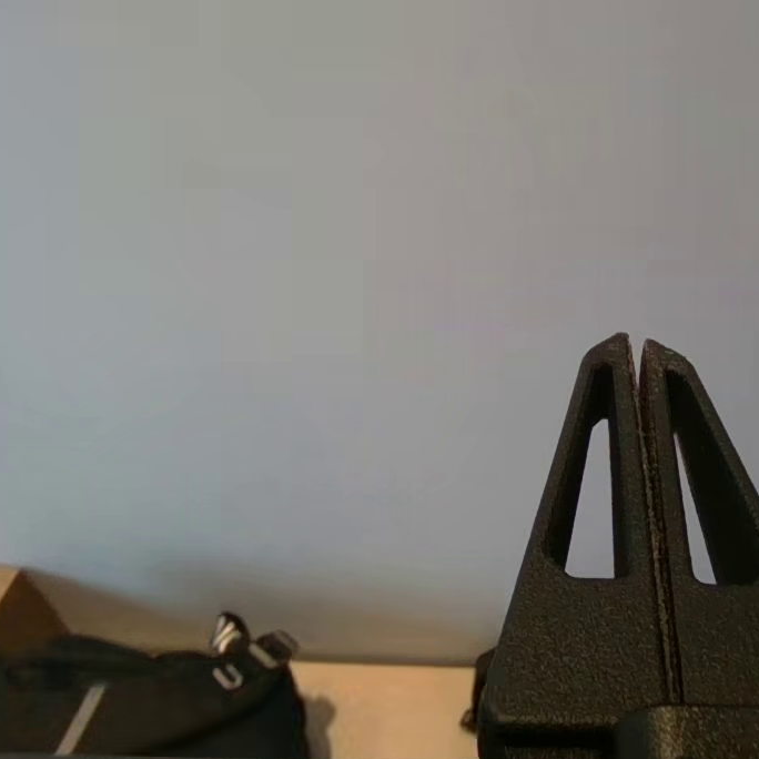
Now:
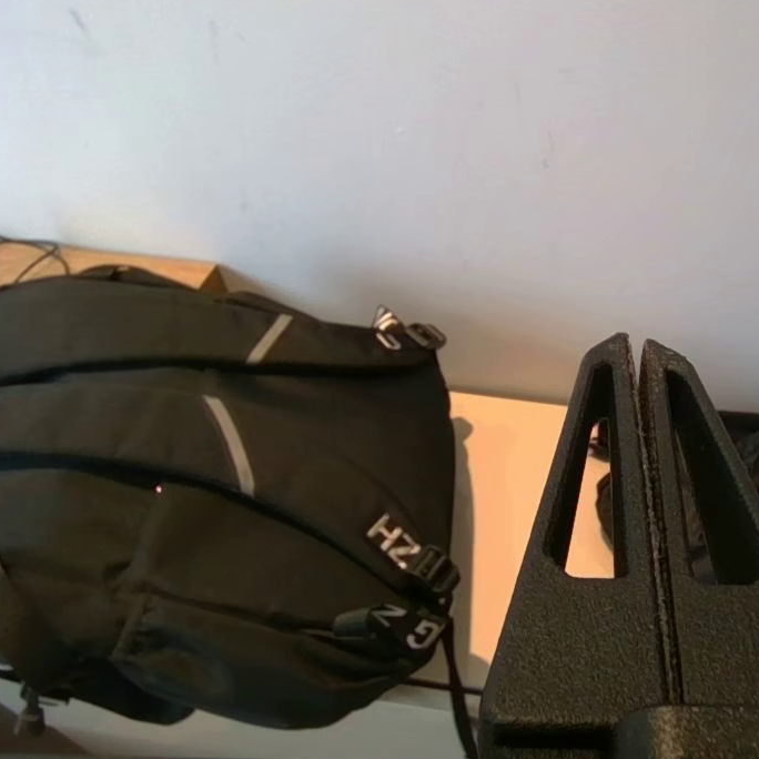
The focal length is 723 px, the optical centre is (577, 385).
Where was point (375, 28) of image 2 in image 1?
[192, 369]
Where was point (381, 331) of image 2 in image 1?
[219, 658]
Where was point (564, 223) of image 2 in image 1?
[421, 523]
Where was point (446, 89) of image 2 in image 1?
[279, 418]
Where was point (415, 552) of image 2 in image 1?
out of view
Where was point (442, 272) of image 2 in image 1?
[290, 565]
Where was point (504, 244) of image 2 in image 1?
[357, 541]
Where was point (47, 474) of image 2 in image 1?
out of view
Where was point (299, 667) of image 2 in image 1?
out of view
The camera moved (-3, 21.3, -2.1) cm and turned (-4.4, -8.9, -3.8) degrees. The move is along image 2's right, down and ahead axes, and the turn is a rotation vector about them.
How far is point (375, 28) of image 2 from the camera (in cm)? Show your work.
Same point in image 1: (192, 369)
Lens distortion: small
With the camera's turn undone = (192, 369) rotated by (4.4, 8.9, 3.8) degrees = (328, 296)
Disparity in y = 296 − 28 = 268 px
Pixels from centre = 296 − 385 = -89 px
Depth = (focal length × move down − pixels from centre × move ahead) / disparity = (723 × 21.3 − (-89) × (-2.1)) / 268 = (15399.9 − 186.9) / 268 = 15213 / 268 = 56.8 cm
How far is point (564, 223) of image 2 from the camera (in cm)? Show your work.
Same point in image 1: (421, 523)
Lens distortion: small
With the camera's turn undone = (421, 523) rotated by (4.4, 8.9, 3.8) degrees = (530, 457)
Disparity in y = 457 − 223 = 234 px
Pixels from centre = 457 − 385 = 72 px
Depth = (focal length × move down − pixels from centre × move ahead) / disparity = (723 × 21.3 − 72 × (-2.1)) / 234 = (15399.9 − (-151.2)) / 234 = 15551.1 / 234 = 66.5 cm
